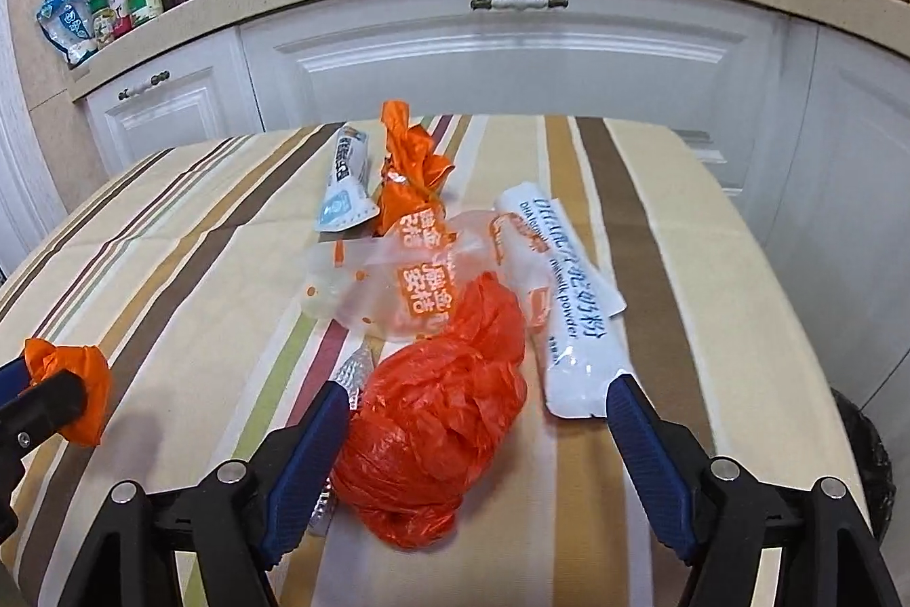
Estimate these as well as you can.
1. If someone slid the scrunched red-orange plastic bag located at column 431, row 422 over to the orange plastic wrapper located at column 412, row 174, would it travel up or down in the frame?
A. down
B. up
B
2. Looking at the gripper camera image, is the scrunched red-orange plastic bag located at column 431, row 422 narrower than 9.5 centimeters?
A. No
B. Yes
B
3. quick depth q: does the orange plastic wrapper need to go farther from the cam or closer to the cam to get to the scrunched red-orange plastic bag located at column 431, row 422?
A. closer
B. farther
A
